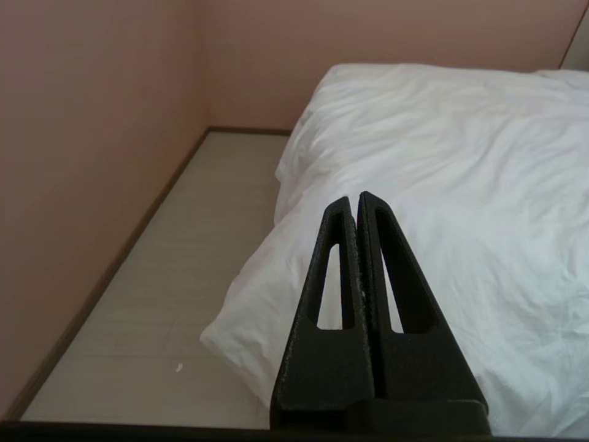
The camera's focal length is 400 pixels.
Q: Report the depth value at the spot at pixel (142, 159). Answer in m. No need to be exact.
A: 1.77
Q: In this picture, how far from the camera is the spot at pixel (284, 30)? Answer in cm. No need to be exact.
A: 268
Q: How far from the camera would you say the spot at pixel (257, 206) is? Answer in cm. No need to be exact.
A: 203
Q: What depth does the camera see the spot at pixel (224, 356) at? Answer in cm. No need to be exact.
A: 76
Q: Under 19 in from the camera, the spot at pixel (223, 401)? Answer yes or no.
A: No
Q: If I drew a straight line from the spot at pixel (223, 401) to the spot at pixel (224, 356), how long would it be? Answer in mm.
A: 353
